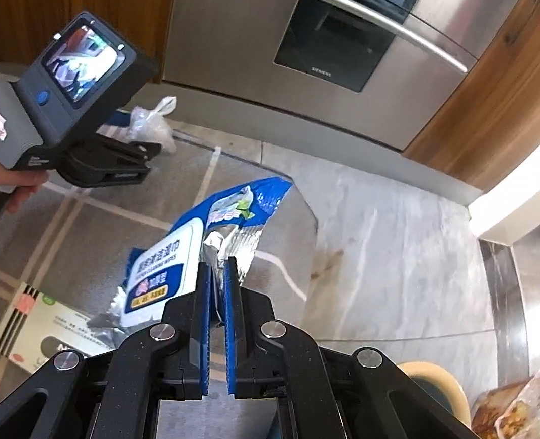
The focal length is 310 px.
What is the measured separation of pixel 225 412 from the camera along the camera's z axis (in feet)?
0.759

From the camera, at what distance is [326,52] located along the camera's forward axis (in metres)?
0.502

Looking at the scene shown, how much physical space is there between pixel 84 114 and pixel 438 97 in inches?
26.27

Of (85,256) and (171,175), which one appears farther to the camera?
(171,175)

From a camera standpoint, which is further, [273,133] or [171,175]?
[273,133]

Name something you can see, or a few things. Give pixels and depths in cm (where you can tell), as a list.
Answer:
- food bag [536, 406]
- white carton [43, 325]: 19.3 cm

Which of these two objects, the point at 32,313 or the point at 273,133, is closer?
the point at 32,313

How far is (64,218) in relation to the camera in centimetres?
25.9

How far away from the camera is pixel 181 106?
24.65 inches

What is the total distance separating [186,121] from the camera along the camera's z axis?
66.6 cm

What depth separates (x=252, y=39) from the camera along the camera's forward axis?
1.578 feet

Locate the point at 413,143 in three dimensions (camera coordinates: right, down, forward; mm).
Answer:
(363, -178, 695)

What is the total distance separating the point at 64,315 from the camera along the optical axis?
0.671 feet

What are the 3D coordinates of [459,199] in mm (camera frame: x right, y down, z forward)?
(644, -51, 902)

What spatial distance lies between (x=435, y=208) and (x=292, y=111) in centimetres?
54.8

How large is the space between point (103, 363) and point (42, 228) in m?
0.255

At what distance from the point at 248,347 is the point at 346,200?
0.681 meters

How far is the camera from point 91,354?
20.0 centimetres
